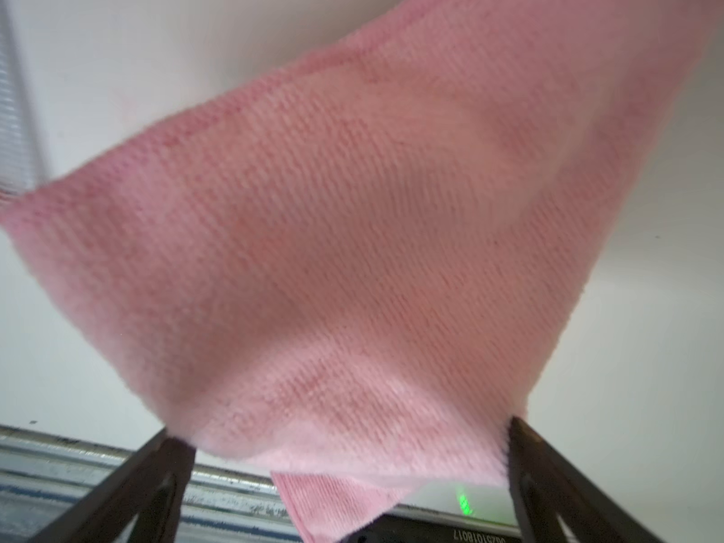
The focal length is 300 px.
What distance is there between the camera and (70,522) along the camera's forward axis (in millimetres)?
53

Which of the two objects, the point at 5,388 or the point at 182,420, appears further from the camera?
the point at 5,388

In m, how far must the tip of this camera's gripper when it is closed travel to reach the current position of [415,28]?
0.120

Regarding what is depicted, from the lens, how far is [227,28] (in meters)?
0.097

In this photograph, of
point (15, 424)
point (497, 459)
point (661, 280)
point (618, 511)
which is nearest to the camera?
point (618, 511)

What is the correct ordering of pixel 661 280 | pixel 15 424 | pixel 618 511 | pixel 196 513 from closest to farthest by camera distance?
pixel 618 511, pixel 661 280, pixel 15 424, pixel 196 513

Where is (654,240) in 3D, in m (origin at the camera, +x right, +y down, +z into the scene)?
(0.128, -0.013, 0.144)

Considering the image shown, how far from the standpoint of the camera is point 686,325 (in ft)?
0.546

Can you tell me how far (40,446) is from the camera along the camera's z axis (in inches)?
7.58

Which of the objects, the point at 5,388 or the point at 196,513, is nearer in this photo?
the point at 5,388

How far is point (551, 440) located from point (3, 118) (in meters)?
0.312

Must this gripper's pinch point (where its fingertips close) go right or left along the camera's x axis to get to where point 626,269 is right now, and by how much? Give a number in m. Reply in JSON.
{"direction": "right", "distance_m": 0.127}

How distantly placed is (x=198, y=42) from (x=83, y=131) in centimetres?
5.6

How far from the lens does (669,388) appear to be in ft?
0.613

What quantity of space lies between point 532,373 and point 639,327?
0.108 m

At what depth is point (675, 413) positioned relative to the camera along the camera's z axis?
0.197 m

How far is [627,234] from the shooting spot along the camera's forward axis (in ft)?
0.465

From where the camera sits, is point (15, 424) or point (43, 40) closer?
point (43, 40)

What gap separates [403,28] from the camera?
92 mm

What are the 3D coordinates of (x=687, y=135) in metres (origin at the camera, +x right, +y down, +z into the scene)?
(0.123, -0.048, 0.125)

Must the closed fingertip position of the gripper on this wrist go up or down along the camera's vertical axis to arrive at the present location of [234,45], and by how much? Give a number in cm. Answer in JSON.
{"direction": "up", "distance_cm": 12.1}

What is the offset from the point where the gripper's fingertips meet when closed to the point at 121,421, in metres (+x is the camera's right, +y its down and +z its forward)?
(-0.147, 0.040, 0.088)

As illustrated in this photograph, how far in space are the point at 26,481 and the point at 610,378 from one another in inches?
15.75

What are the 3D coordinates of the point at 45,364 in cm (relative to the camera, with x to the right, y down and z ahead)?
(-17.8, 4.9, 15.8)

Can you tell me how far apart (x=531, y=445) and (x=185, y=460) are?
3.68 inches

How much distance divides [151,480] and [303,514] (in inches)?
4.17

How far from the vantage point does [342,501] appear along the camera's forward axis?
14.7 cm
